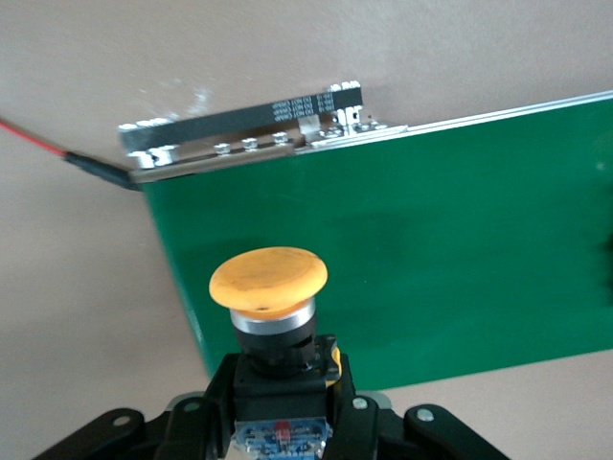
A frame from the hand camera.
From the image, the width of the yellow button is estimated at 0.038 m.
